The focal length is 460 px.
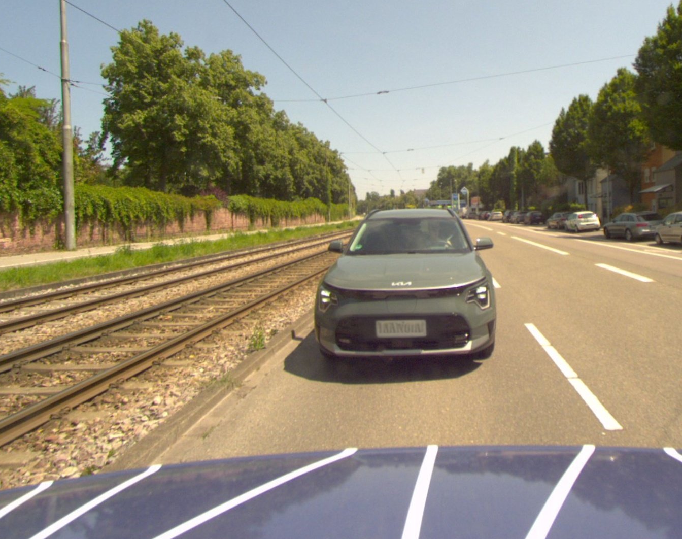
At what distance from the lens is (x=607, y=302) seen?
7282mm

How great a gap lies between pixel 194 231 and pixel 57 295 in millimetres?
20471

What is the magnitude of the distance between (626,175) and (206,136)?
31944 mm

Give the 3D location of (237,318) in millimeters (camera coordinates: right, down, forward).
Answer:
(-1656, 807, 8711)

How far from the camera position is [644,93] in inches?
888

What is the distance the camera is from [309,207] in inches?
2386

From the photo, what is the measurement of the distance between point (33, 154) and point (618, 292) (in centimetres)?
1980

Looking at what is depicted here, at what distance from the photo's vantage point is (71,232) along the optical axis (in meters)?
20.6

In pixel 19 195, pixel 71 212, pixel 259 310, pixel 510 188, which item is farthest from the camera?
pixel 510 188

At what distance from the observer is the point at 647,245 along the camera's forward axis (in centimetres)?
1925

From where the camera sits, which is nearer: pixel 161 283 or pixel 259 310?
pixel 259 310

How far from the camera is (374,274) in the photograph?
4.85 m

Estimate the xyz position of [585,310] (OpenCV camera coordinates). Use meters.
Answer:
(3.92, 0.67, 6.85)

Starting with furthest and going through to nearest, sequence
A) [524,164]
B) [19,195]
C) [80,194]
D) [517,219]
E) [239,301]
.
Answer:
[524,164] > [517,219] > [80,194] > [19,195] > [239,301]

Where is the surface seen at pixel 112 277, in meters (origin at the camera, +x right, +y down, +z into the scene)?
(-5.65, 0.09, 13.53)

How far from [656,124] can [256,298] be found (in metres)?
24.0

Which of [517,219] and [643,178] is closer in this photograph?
[643,178]

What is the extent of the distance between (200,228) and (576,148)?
110 ft

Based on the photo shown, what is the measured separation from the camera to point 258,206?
137 feet

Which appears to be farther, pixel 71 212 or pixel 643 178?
pixel 643 178

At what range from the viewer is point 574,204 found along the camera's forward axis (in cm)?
4483

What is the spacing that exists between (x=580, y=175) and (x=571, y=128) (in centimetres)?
481

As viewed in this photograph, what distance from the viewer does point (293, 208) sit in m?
52.7
